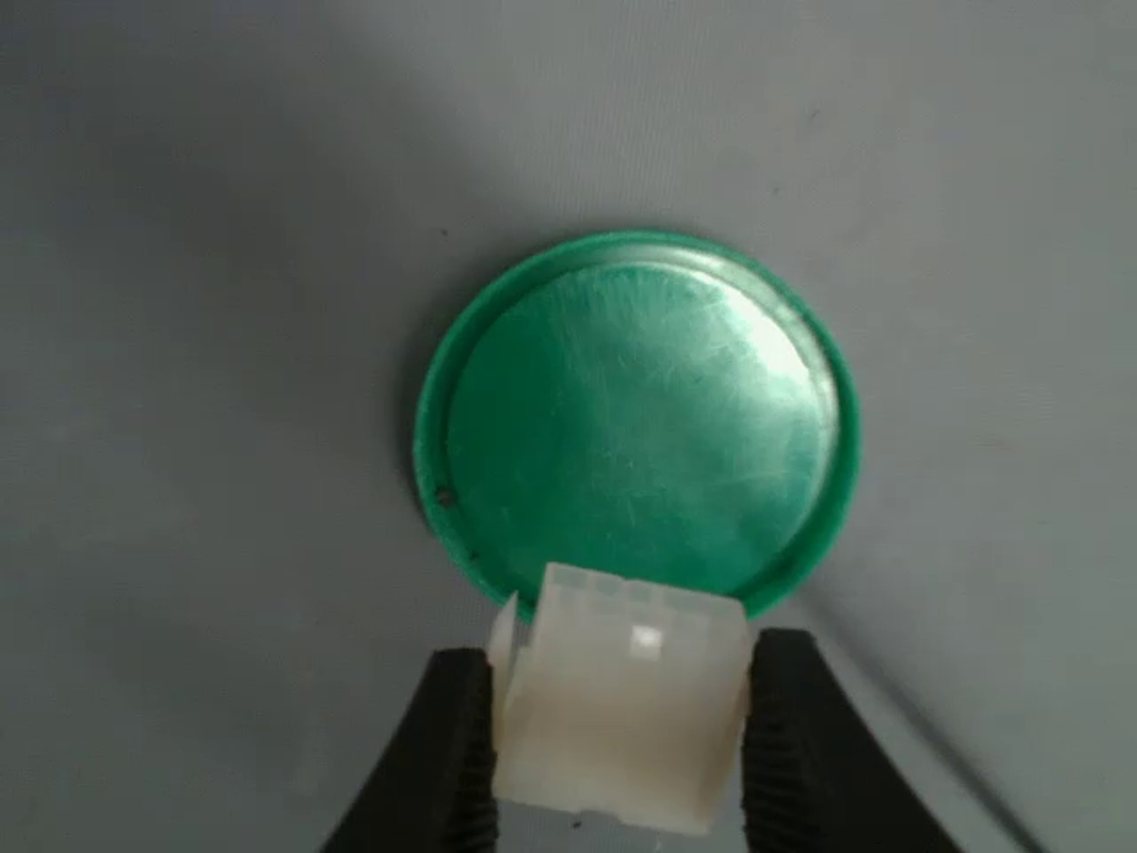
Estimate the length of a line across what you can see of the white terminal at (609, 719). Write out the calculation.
Actual span ~ 2.6 cm
Opposite edges: (592, 810), (637, 582)
Span in pixels = sqrt((637 - 592)**2 + (810 - 582)**2) = 232 px
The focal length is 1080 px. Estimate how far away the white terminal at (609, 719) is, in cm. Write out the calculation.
Depth = focal length * actual span / span in pixels = 1080 * 2.6 / 232 = 12.1 cm
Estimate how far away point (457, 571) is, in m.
0.228
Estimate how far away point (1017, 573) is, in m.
0.230
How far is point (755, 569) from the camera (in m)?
0.224
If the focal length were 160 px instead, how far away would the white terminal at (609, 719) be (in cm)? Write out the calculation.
Depth = focal length * actual span / span in pixels = 160 * 2.6 / 232 = 1.8 cm
